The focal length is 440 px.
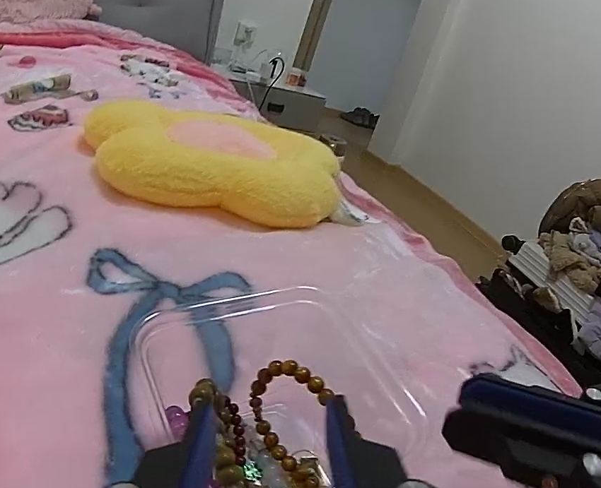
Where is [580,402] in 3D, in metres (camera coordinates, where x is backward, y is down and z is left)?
(-0.114, 0.048, -0.093)

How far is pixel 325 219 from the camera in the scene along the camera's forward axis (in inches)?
19.18

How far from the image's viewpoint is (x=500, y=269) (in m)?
1.547

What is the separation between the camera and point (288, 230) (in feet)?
1.417

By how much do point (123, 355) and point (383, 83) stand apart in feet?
13.023

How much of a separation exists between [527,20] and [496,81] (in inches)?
16.06

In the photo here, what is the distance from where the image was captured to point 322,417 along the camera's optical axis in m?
0.231

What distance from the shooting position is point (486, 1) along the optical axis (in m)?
2.067

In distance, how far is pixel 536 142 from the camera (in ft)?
6.239

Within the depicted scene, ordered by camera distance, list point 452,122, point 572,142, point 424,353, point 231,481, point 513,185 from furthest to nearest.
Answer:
point 452,122, point 513,185, point 572,142, point 424,353, point 231,481

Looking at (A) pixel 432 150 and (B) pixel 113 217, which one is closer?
(B) pixel 113 217

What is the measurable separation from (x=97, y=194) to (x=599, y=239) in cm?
158.3

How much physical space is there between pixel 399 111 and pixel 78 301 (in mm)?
2668

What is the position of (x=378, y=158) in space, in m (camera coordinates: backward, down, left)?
(-2.845, -0.578, -0.520)

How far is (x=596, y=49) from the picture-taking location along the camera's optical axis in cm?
154.6

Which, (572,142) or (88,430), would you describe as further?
(572,142)

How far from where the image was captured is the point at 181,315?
0.269 metres
